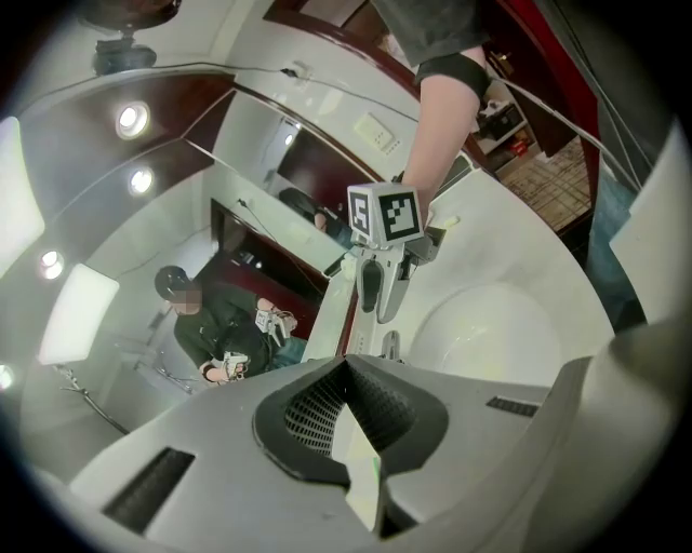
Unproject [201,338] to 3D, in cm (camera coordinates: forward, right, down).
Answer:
(71.1, -79.5, 36.2)

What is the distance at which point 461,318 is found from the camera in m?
0.392

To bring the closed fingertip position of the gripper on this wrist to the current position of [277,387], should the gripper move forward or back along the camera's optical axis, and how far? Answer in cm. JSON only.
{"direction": "back", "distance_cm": 4.5}

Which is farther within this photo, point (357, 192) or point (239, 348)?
point (239, 348)

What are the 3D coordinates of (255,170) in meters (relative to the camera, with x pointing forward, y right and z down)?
(0.867, -0.560, -0.670)

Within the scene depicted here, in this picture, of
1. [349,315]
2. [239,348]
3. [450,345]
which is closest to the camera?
[450,345]

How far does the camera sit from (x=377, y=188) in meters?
0.162

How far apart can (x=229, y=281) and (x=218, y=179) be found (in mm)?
1011

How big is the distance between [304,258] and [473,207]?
3.607 feet

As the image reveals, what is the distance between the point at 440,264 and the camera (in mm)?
491

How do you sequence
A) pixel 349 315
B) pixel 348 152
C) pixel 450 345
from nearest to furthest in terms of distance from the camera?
1. pixel 450 345
2. pixel 349 315
3. pixel 348 152

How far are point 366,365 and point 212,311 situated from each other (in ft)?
3.555

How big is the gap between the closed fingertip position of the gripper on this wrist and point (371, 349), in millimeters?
473

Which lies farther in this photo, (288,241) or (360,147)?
(288,241)

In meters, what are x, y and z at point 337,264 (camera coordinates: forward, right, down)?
(1.214, -0.040, -0.077)

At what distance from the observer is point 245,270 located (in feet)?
5.486

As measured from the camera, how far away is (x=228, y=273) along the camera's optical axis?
1.517 m

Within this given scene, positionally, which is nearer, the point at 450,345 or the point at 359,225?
the point at 359,225

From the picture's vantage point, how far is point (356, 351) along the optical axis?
49.6 centimetres

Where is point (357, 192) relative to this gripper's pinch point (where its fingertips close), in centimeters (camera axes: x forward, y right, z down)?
(7.9, 0.9, -15.5)

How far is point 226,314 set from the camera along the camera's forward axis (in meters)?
0.851

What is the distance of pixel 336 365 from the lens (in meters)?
0.094

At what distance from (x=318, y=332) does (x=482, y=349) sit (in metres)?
0.863

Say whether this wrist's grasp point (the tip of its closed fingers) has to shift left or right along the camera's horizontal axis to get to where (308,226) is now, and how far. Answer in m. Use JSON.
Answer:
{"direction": "left", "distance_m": 0.229}

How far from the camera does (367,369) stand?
8.3 cm

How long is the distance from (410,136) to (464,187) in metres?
0.313

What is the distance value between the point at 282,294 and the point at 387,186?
1856mm
